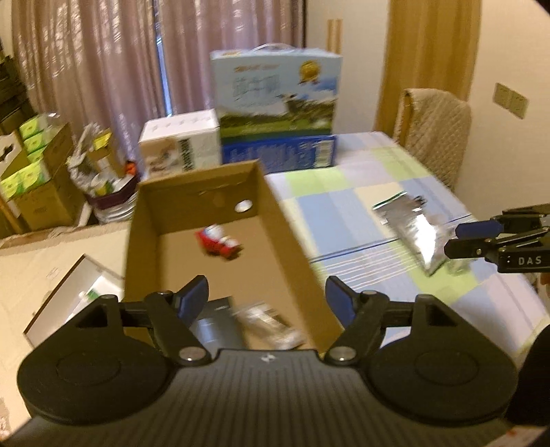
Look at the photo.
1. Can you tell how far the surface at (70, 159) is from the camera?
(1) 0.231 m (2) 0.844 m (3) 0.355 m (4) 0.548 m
2
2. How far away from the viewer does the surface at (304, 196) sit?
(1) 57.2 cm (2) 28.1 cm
1
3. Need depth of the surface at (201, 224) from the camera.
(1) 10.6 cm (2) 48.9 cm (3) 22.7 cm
2
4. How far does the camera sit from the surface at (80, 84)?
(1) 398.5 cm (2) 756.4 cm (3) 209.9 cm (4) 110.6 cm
4
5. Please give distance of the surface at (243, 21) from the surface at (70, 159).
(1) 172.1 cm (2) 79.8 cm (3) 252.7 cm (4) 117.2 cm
4
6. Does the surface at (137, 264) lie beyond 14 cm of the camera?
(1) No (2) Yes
2
